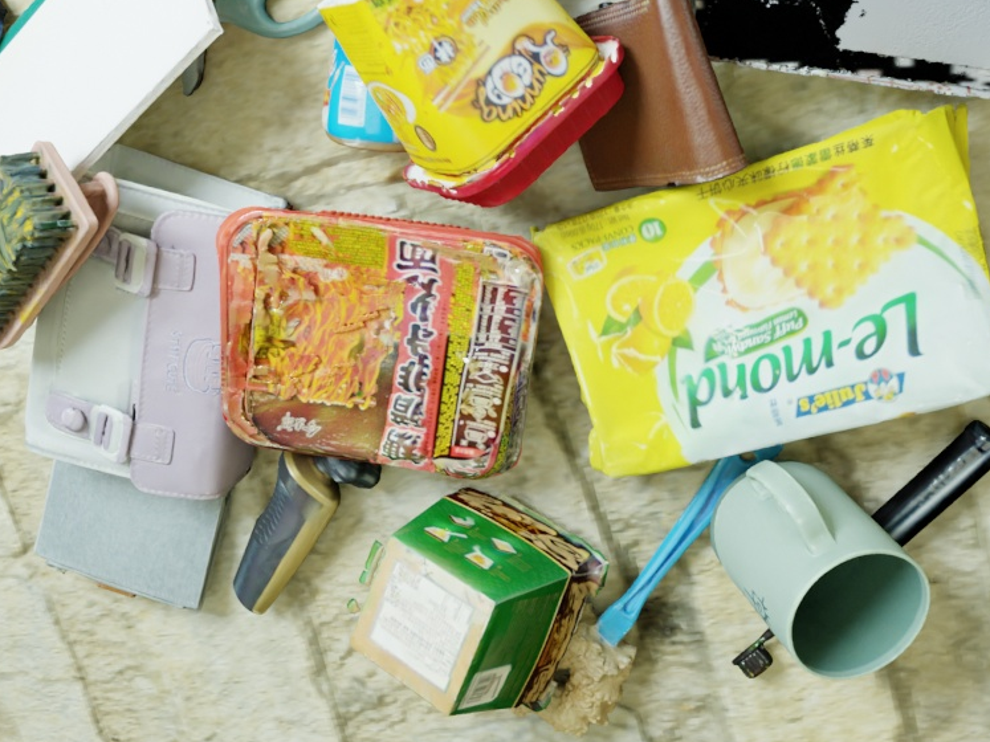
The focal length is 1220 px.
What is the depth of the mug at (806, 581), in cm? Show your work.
Endpoints: (731, 486), (900, 655)
True size ~ 13.3 cm
Size in the image = sqrt((900 - 731)**2 + (655 - 486)**2) = 239 px
Depth = focal length * true size / size in the image = 1220 * 13.3 / 239 = 67.9 cm
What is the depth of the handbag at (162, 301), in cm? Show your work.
Endpoints: (174, 162), (133, 485)
True size ~ 20.9 cm
Size in the image = sqrt((174 - 133)**2 + (485 - 162)**2) = 326 px
Depth = focal length * true size / size in the image = 1220 * 20.9 / 326 = 78.2 cm
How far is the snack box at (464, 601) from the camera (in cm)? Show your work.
Endpoints: (523, 507), (424, 699)
True size ~ 13.1 cm
Size in the image = sqrt((523 - 424)**2 + (699 - 507)**2) = 216 px
Depth = focal length * true size / size in the image = 1220 * 13.1 / 216 = 74.0 cm
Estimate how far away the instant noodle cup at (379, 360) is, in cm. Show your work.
Endpoints: (220, 343), (534, 343)
True size ~ 18.7 cm
Size in the image = 534 - 220 = 314 px
Depth = focal length * true size / size in the image = 1220 * 18.7 / 314 = 72.7 cm
